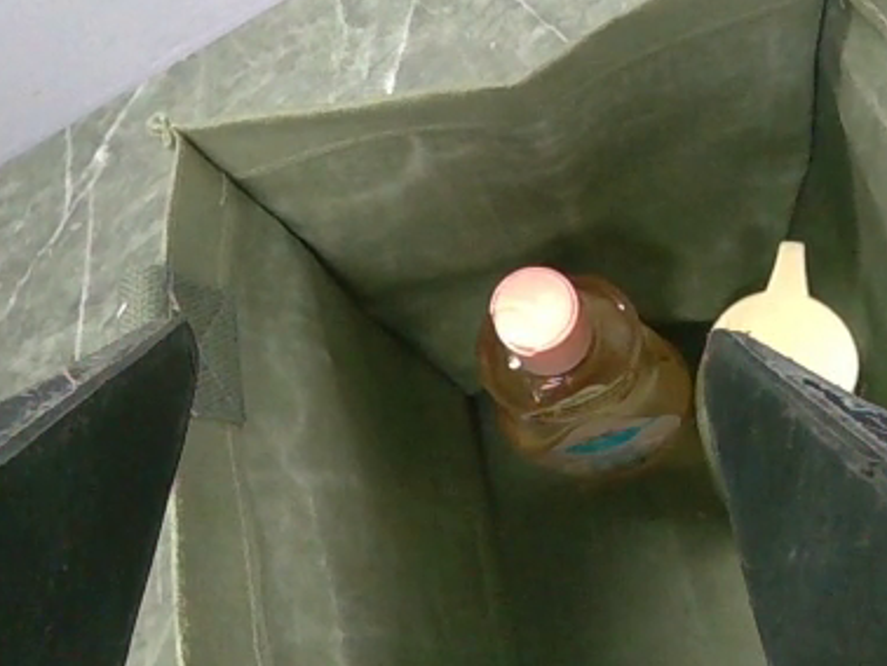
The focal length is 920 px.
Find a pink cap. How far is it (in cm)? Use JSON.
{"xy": [538, 315], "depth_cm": 31.0}
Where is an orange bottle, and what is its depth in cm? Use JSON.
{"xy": [590, 390], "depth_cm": 33.8}
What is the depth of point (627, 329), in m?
0.343
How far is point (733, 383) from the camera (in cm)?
13.6
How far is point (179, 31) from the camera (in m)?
0.667
